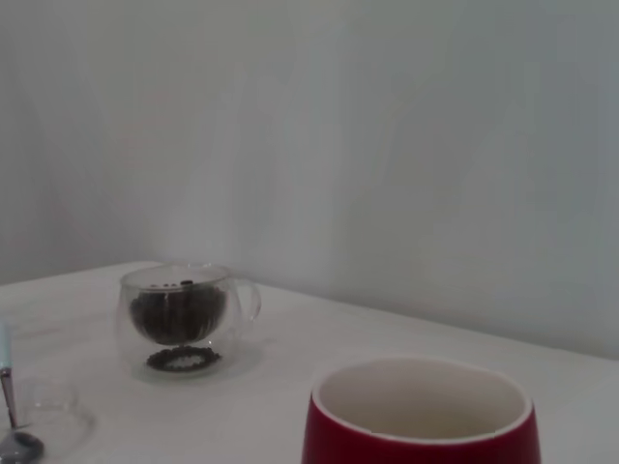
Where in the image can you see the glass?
[179, 320]

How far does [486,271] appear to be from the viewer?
58.7 centimetres

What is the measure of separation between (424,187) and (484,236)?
3.13 inches

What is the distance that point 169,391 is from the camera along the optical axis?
18.96 inches

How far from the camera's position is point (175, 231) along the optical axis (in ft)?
2.812

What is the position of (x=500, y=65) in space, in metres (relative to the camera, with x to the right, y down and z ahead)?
(0.169, -0.154, 0.541)

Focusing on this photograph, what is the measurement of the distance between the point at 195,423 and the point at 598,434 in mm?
283

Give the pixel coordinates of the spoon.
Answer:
[9, 386]

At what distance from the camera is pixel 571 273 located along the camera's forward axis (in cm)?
53.9

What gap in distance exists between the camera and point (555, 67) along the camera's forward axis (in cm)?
51.5

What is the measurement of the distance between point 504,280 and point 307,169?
259mm

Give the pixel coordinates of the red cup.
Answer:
[421,424]

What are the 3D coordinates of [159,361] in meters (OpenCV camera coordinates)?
(-0.134, 0.109, 0.501)

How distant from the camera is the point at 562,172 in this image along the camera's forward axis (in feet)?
1.732

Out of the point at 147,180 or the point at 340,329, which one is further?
the point at 147,180

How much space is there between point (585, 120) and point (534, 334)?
0.206 m

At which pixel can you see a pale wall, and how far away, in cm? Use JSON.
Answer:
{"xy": [387, 145], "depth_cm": 62.5}

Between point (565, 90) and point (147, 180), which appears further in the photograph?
point (147, 180)

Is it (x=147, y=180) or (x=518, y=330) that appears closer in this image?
(x=518, y=330)

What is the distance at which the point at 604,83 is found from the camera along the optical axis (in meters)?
0.495

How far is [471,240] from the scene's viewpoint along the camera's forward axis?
59.0 cm
